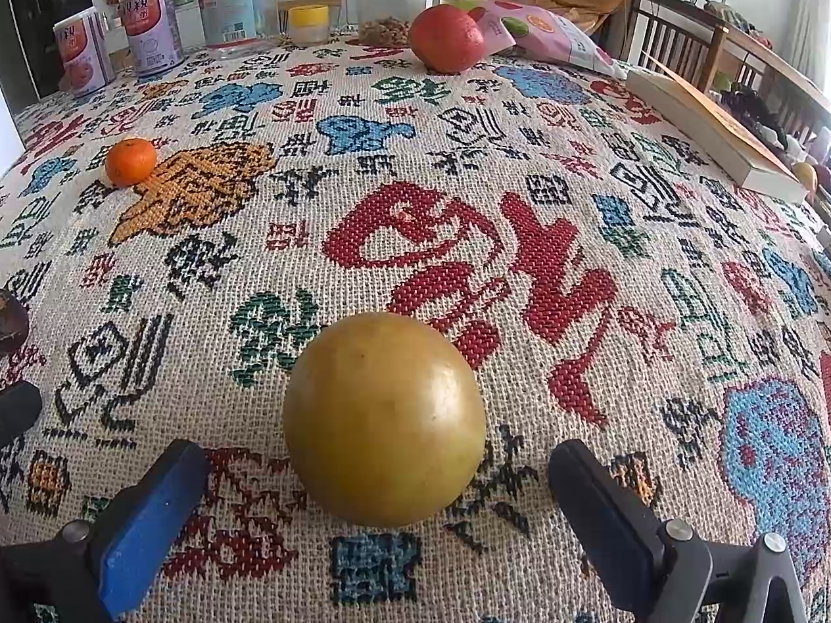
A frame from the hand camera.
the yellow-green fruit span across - 1.7 inches
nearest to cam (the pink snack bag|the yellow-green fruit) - the yellow-green fruit
